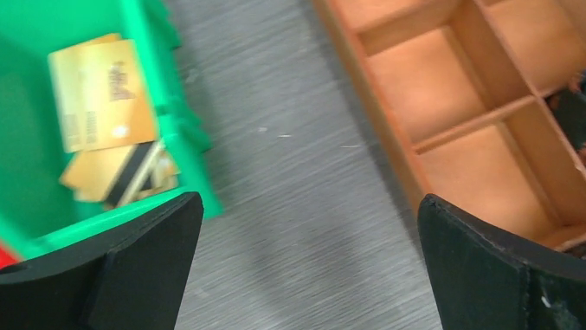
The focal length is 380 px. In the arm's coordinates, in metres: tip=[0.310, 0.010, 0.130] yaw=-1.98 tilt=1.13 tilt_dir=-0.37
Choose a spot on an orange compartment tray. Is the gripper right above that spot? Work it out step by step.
Orange compartment tray: pixel (437, 56)
Spot straight below the gripper: (324, 225)
Gap right in the picture: about 0.086 m
Gap up in the picture: about 0.122 m
Picture right, in the arm's axes = (cos(yaw), sin(yaw)) = (cos(-1.98), sin(-1.98)) = (-0.398, -0.917)
Picture up, in the arm's axes = (-sin(yaw), cos(yaw)) = (0.917, -0.398)
Move = gap right * picture right + gap up * picture up = 0.086 * (-0.398, -0.917) + 0.122 * (0.917, -0.398) = (0.078, -0.127) m
Target = tip + move = (0.310, 0.010) + (0.078, -0.127) = (0.388, -0.117) m
Length of the move = sqrt(0.078^2 + (-0.127)^2) = 0.149 m
Lined up (within 0.02 m)? 0.149 >= 0.02, so no
